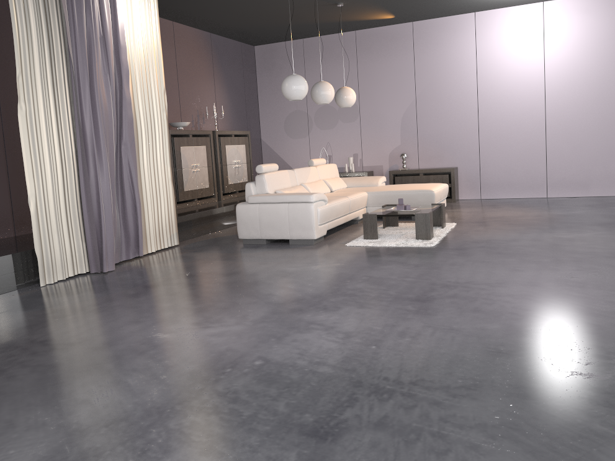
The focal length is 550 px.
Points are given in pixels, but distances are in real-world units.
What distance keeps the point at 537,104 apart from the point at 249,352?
290 inches

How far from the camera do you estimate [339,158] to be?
9897 millimetres

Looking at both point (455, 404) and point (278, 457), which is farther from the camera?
point (455, 404)

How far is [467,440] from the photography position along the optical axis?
6.05ft

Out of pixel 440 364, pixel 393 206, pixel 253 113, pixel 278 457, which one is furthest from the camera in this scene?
pixel 253 113

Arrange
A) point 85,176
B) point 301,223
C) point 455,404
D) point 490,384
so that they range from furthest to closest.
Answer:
1. point 301,223
2. point 85,176
3. point 490,384
4. point 455,404

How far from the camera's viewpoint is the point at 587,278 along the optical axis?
3739 mm

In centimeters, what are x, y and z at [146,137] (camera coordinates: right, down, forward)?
(-169, -98, 575)

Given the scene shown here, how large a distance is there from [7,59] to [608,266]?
5808 millimetres

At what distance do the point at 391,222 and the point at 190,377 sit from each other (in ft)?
14.4

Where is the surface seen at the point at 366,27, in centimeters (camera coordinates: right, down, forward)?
(100, -346, 921)

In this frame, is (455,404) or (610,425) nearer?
(610,425)

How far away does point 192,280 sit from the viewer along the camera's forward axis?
4.46 meters

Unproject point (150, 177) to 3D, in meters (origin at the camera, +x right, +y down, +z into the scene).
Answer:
(-1.66, -0.56, 5.81)

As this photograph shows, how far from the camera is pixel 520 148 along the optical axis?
8681 millimetres

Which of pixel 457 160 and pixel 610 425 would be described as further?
pixel 457 160

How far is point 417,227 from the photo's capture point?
18.2 ft

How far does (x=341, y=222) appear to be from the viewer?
639 cm

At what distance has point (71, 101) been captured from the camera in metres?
4.83

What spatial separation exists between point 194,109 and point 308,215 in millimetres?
3739

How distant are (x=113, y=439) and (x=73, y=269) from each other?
3.19 m

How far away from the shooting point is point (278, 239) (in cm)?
624

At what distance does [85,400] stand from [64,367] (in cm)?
47
